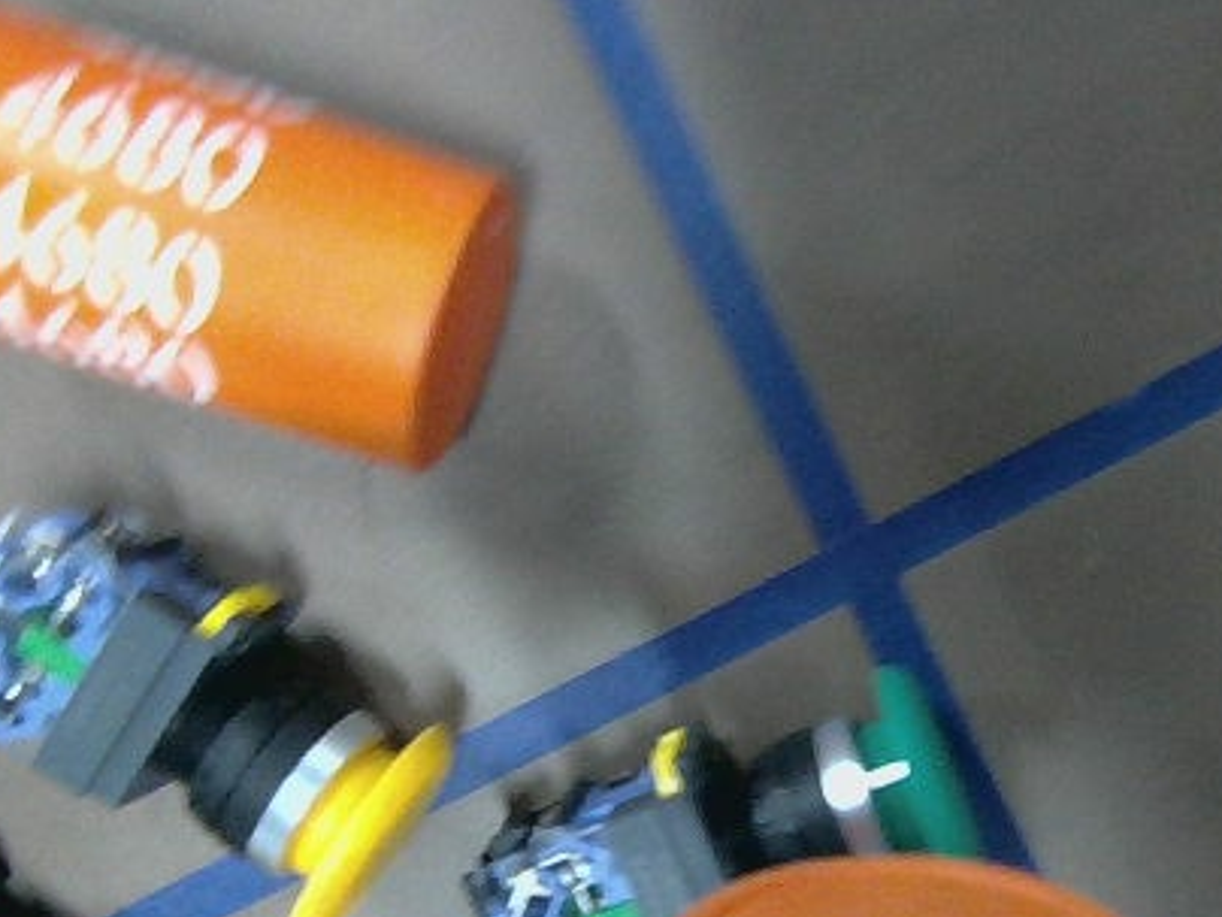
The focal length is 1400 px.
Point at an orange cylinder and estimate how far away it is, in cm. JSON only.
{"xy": [149, 219], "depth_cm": 18.9}
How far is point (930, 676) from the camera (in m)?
0.246
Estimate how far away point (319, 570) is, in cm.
24.2
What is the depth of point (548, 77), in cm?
23.1
